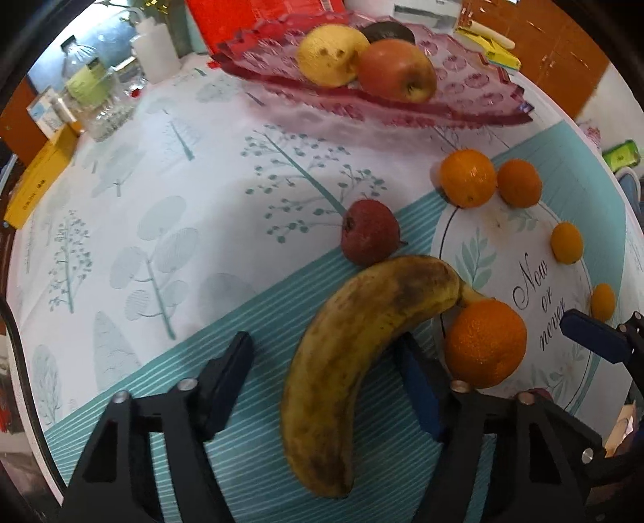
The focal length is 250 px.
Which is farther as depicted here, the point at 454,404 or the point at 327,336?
the point at 327,336

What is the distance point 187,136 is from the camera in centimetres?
18.0

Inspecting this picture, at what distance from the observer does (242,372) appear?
0.327 ft

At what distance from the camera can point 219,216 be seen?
14.9 cm

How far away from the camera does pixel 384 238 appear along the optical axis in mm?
113

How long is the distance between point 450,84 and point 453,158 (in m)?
0.147

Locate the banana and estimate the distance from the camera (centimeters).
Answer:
(354, 362), 9.2 centimeters

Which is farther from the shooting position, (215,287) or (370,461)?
(215,287)

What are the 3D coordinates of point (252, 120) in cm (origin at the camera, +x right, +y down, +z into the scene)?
(-6.0, -13.3, 18.2)

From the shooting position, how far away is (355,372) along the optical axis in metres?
0.092

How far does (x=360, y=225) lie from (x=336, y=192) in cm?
5.1

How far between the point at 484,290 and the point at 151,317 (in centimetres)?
20.9

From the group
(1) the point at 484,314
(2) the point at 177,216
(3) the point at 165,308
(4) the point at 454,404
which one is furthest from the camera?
(2) the point at 177,216

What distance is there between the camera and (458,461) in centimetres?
4.2

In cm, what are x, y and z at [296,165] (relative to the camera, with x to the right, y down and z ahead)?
(-1.7, -7.5, 16.1)

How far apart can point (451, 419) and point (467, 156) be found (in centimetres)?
14.2

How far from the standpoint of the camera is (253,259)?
0.455ft

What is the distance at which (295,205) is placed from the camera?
15.0 centimetres
